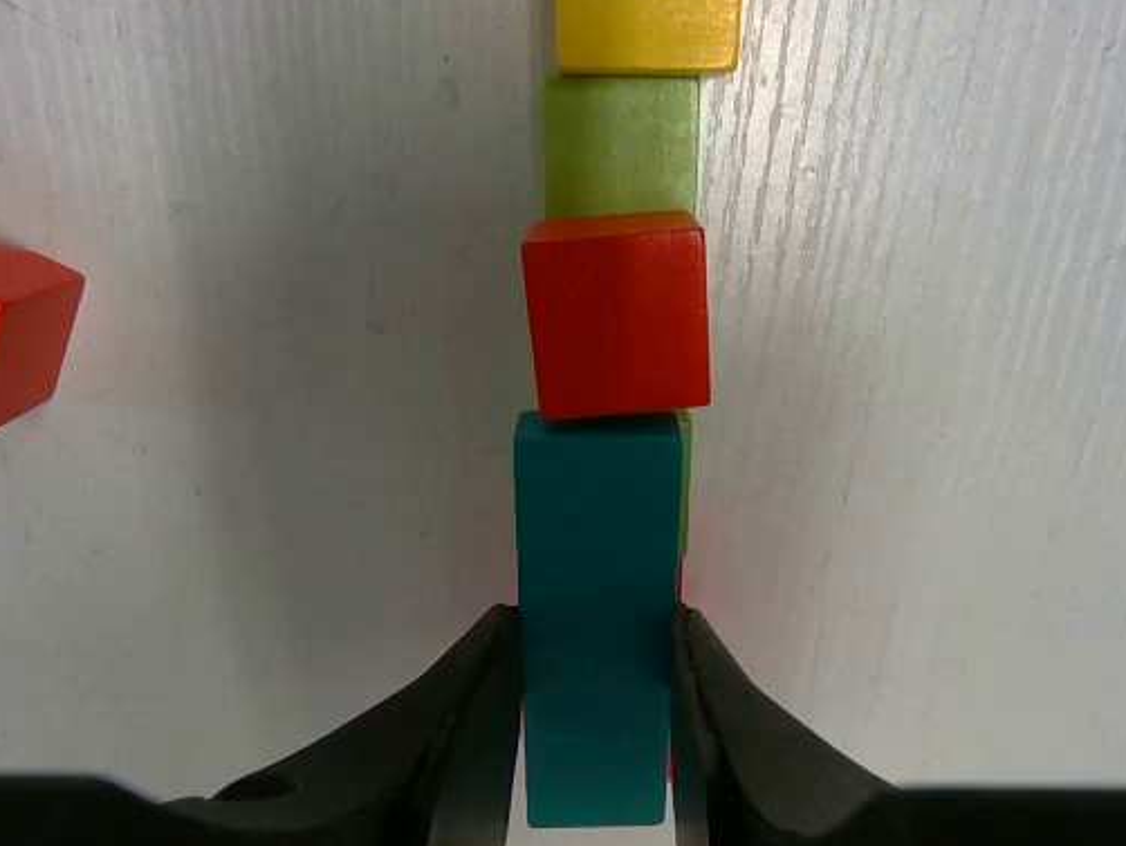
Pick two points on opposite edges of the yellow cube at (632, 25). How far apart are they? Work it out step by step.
True size ≈ 2.5 cm
Edge pixels: (557, 25), (739, 25)
Size in pixels = 739 − 557 = 182 px
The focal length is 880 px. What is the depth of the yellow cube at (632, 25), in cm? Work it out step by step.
Distance from the camera = focal length × true size ÷ size in pixels = 880 × 2.5 ÷ 182 = 12.1 cm
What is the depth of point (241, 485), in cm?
16.8
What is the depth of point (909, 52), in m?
0.142
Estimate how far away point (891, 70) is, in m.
0.143
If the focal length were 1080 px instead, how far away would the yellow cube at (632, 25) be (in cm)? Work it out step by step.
Distance from the camera = focal length × true size ÷ size in pixels = 1080 × 2.5 ÷ 182 = 14.8 cm
